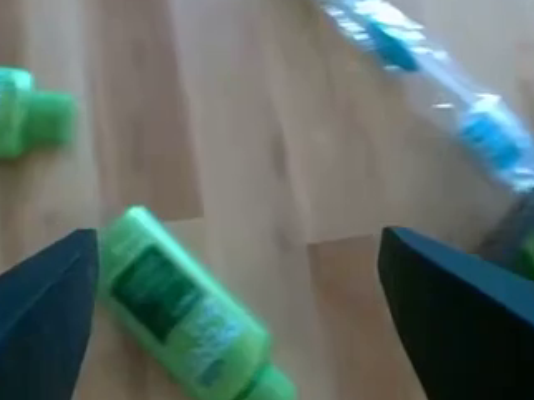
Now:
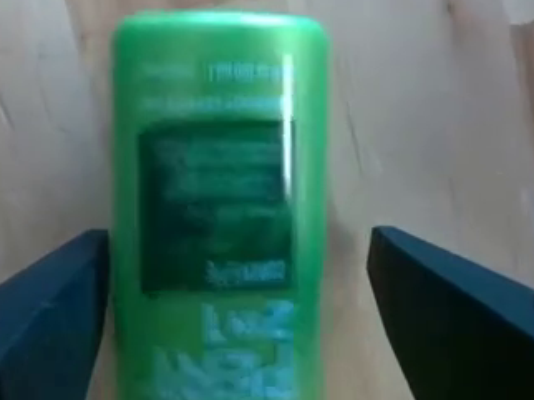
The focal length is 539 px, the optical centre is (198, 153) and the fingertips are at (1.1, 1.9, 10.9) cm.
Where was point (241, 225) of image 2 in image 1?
[174, 300]
